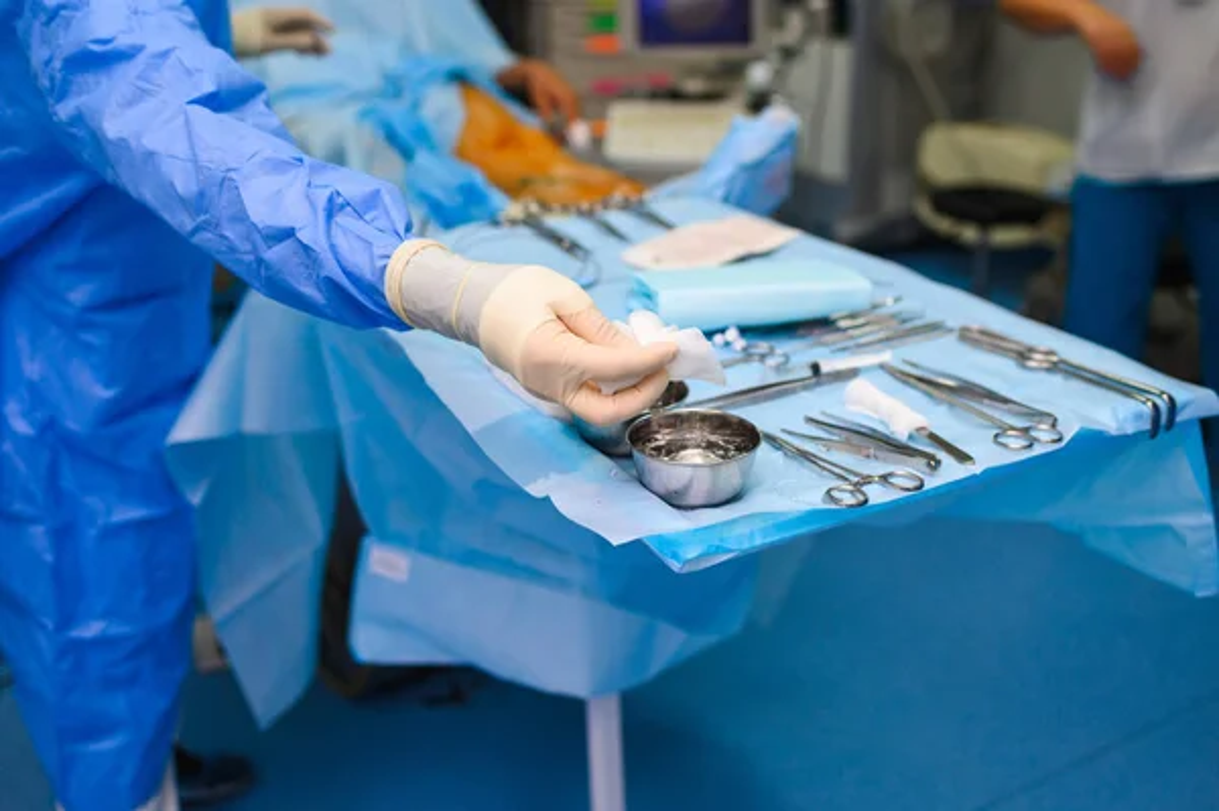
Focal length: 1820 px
* **camera range to the curved scissors at (1002, 425):** 1.40 m
* **the metal forceps at (1075, 372) z distance from camera:** 1.49 m
* **nearer of pixel (159, 582) and the small metal bowl at (693, 456):** The small metal bowl at (693, 456)
